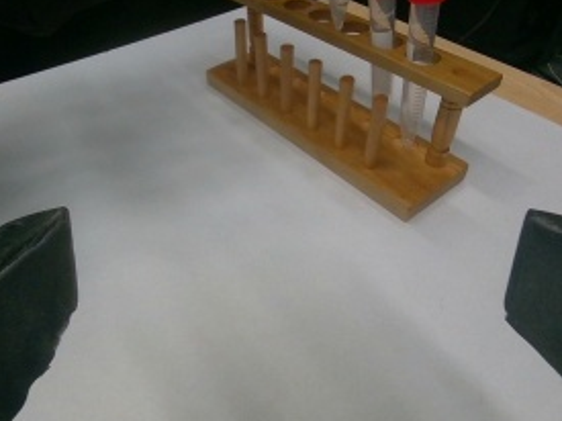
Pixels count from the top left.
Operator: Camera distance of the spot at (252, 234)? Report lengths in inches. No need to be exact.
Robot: 12
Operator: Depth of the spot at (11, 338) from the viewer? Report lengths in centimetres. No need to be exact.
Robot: 6
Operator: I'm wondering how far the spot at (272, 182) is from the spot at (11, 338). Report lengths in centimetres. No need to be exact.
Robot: 28
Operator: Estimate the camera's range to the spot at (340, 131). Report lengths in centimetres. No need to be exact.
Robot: 33
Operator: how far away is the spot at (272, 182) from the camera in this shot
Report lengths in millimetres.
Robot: 334
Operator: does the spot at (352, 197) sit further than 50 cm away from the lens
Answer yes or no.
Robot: No.
